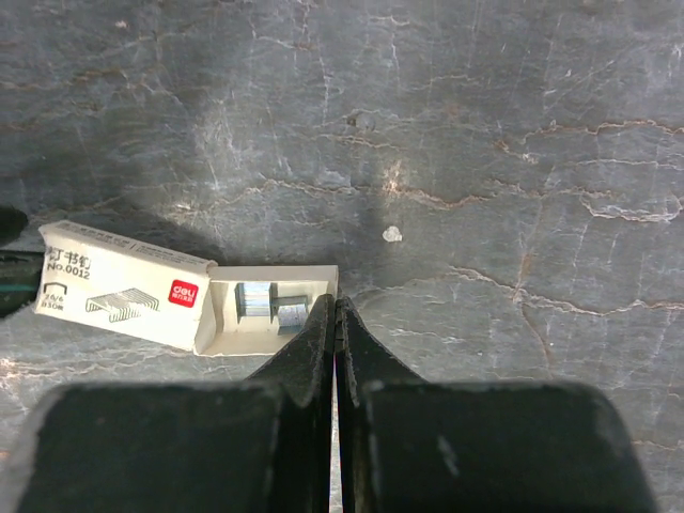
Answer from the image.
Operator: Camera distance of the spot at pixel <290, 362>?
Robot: 90 millimeters.
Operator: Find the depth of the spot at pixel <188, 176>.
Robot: Close to 147 millimeters.
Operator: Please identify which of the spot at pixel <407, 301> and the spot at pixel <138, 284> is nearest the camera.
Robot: The spot at pixel <138, 284> is nearer.
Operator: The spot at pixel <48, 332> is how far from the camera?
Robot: It's about 164 millimeters away.
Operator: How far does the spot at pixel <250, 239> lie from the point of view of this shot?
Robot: It's roughly 155 millimeters from the lens.
